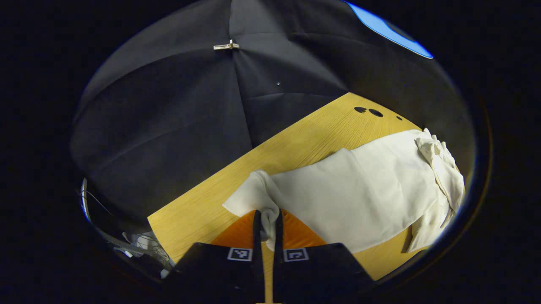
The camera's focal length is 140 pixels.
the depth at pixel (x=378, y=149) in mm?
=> 209 millimeters
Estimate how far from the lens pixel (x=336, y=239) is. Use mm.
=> 113 millimeters
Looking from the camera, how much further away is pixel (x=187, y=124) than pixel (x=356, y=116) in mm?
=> 121 millimeters
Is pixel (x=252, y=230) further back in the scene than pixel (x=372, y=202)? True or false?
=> False
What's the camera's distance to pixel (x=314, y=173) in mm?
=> 181 millimeters
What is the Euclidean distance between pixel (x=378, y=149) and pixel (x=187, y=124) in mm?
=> 585 millimeters
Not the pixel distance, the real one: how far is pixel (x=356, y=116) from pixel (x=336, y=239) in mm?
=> 348 millimeters
